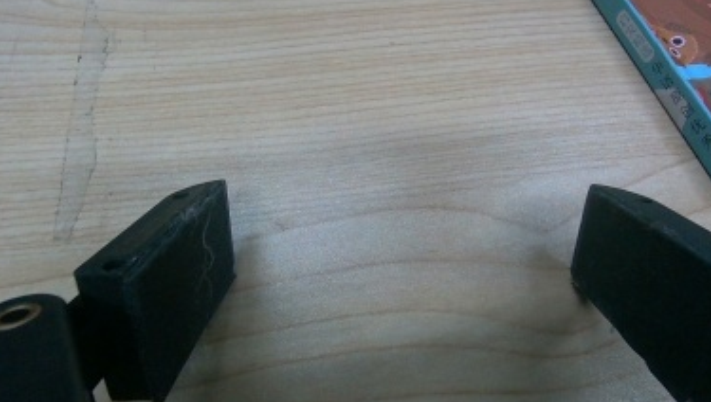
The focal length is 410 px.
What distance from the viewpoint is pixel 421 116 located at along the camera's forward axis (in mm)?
120

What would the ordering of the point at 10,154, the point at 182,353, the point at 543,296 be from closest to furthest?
the point at 182,353
the point at 543,296
the point at 10,154

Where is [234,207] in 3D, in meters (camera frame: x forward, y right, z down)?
(0.109, -0.032, 0.002)

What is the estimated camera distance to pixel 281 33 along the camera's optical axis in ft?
0.446

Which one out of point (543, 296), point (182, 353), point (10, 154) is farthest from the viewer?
point (10, 154)

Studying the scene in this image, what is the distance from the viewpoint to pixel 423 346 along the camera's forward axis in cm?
9.3

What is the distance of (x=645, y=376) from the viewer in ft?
0.293

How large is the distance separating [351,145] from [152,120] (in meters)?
0.059

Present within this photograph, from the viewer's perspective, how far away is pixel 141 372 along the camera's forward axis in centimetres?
6.3

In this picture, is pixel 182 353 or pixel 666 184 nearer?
pixel 182 353

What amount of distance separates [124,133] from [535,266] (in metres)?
0.119

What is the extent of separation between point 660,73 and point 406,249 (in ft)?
0.315

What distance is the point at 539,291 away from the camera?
0.098 meters

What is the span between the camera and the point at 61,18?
5.57 inches

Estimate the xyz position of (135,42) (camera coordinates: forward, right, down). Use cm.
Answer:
(13.6, -7.3, -5.2)

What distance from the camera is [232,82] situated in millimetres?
127

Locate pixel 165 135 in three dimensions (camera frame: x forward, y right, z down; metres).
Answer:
(0.120, -0.055, -0.019)

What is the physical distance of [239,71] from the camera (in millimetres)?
129

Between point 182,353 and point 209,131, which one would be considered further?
point 209,131

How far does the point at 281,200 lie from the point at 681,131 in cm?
11.7

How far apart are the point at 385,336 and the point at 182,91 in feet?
0.306

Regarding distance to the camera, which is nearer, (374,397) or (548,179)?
(374,397)

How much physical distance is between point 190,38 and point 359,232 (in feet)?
0.290
